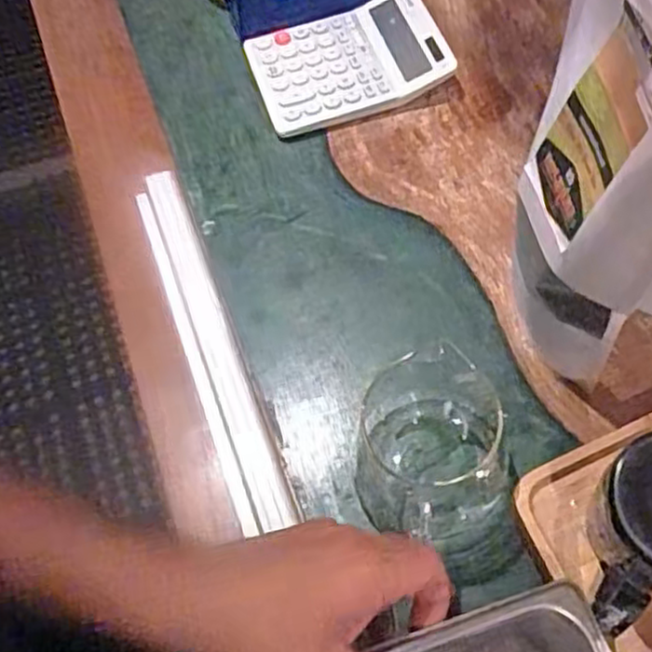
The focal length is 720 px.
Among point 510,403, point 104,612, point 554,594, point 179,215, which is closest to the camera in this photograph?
point 104,612

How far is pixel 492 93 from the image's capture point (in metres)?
0.705

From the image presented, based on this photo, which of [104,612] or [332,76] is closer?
[104,612]

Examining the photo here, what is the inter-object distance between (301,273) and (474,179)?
18.3 centimetres

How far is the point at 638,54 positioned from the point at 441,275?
28.2cm

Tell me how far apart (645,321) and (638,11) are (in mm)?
284

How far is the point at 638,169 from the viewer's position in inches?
13.98

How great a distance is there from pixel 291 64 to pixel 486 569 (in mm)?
515

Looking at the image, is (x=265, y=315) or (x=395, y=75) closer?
(x=265, y=315)

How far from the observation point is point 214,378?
23.16 inches

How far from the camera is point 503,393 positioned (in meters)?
0.544

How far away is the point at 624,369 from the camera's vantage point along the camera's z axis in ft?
1.795

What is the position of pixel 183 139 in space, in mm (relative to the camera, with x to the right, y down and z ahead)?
(-134, -180, 715)

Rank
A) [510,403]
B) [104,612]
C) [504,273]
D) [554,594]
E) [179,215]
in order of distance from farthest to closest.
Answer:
[179,215], [504,273], [510,403], [554,594], [104,612]

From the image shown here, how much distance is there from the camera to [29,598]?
0.349 metres

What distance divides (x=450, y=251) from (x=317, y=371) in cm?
15.7

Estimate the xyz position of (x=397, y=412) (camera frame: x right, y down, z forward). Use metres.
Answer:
(0.055, 0.065, 0.548)

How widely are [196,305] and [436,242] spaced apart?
21.0 cm

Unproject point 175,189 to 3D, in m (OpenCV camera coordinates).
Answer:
(-0.134, -0.125, 0.683)

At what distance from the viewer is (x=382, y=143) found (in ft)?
2.263

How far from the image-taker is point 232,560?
36.7cm

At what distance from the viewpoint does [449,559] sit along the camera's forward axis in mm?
499

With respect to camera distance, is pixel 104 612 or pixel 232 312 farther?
pixel 232 312
